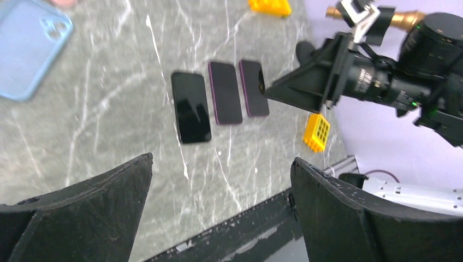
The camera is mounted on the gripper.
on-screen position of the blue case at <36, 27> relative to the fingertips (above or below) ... above
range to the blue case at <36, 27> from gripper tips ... 38.4 centimetres
